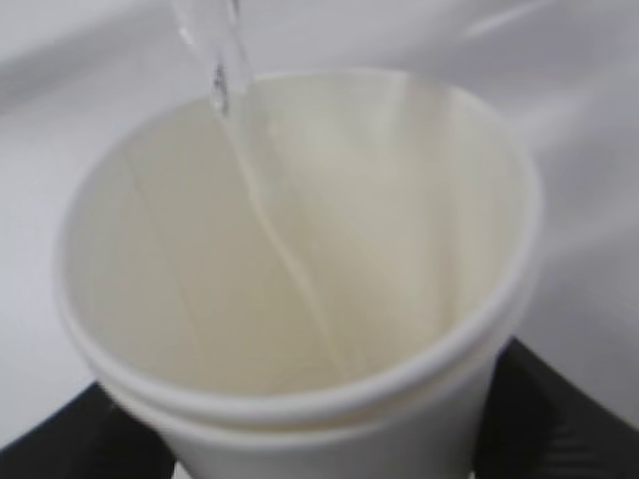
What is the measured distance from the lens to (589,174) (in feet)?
0.690

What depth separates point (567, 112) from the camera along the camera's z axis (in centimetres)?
23.4

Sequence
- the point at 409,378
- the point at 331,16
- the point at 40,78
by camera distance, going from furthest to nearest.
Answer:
the point at 40,78 → the point at 331,16 → the point at 409,378

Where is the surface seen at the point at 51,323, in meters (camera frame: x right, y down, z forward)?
(-0.110, 0.035, 0.251)

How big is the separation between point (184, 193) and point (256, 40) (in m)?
0.267

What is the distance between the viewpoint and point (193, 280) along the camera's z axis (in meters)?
0.124

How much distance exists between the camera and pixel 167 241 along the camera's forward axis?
116 millimetres

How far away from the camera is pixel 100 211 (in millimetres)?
99

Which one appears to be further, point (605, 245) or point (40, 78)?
point (40, 78)

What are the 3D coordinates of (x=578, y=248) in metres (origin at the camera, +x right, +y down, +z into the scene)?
(0.084, 0.003, 0.193)

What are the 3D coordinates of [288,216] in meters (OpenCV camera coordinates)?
(-0.007, -0.005, 0.131)

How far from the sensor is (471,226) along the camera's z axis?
10.6 cm

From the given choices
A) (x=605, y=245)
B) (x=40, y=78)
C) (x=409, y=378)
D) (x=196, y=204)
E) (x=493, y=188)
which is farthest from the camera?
(x=40, y=78)

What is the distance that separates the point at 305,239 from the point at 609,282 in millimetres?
103

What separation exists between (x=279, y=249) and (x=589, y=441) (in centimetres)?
7.7

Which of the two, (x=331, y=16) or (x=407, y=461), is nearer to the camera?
(x=407, y=461)

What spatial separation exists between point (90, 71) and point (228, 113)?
326 millimetres

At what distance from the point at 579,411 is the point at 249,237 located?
0.241 ft

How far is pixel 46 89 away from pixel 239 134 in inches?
13.15

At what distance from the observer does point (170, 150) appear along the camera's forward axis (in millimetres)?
109

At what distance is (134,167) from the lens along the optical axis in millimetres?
105

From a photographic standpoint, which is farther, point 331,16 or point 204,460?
point 331,16

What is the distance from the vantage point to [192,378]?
12.3 centimetres
